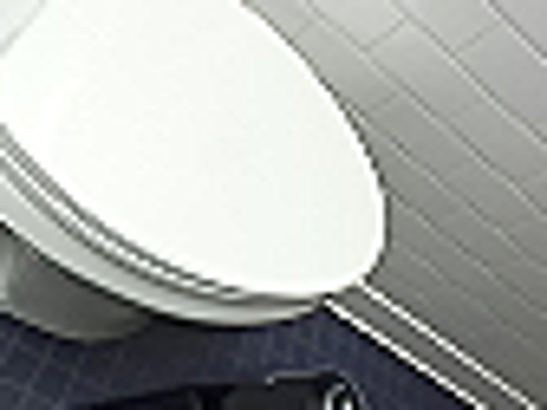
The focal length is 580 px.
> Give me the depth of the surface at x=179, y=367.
Somewhere near 97.5 cm.
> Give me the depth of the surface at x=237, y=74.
Somewhere near 64.6 cm.
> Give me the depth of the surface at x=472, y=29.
Somewhere near 68.2 cm.
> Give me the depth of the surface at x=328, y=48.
Somewhere near 76.1 cm.
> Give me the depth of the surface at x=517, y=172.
Somewhere near 82.3 cm.
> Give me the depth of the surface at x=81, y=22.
Somewhere near 54.5 cm.
